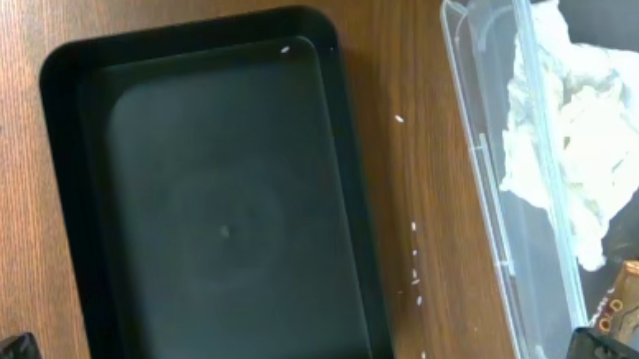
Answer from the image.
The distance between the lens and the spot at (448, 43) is 38.8 centimeters.
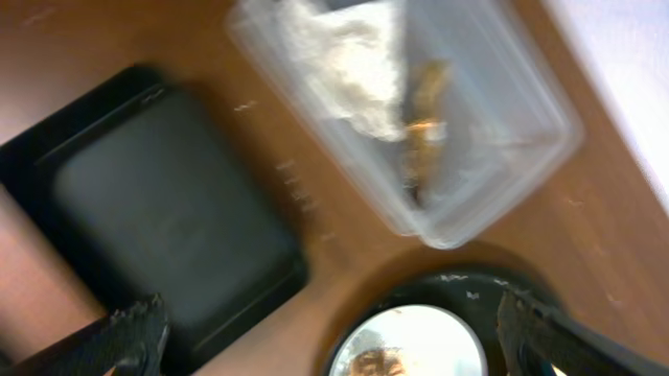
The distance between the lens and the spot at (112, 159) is 34.8 centimeters.
